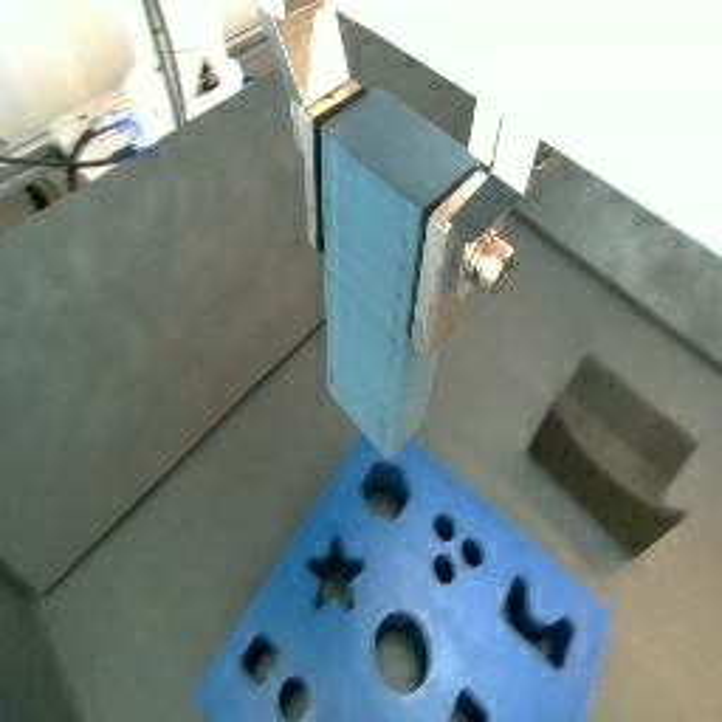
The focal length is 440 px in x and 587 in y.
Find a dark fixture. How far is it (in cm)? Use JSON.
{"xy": [613, 447], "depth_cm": 45.0}
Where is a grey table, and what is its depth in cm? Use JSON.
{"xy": [170, 353], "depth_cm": 42.5}
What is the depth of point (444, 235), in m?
0.11
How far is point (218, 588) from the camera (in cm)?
38.6
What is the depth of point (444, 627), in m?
0.33
